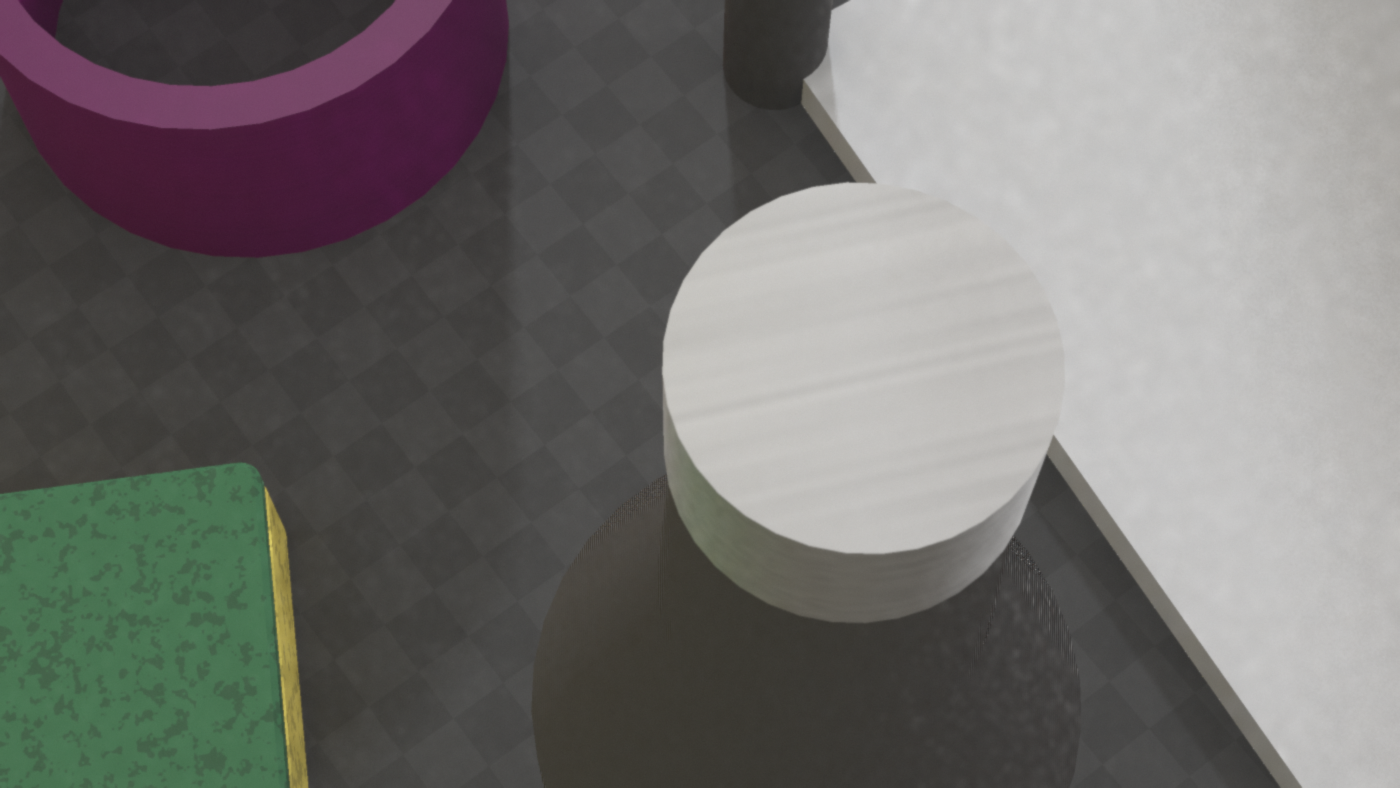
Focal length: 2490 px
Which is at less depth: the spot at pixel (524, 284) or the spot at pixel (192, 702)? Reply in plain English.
Of the spot at pixel (524, 284) and the spot at pixel (192, 702), nearest the camera position is the spot at pixel (192, 702).

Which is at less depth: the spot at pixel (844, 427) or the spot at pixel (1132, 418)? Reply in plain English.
Of the spot at pixel (844, 427) and the spot at pixel (1132, 418), nearest the camera position is the spot at pixel (844, 427).

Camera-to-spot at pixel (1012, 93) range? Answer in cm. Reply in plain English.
The image puts the spot at pixel (1012, 93) at a depth of 44.6cm.

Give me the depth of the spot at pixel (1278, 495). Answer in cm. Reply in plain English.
The spot at pixel (1278, 495) lies at roughly 41.8cm from the camera.

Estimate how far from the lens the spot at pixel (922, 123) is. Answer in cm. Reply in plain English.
The depth of the spot at pixel (922, 123) is 44.4cm.

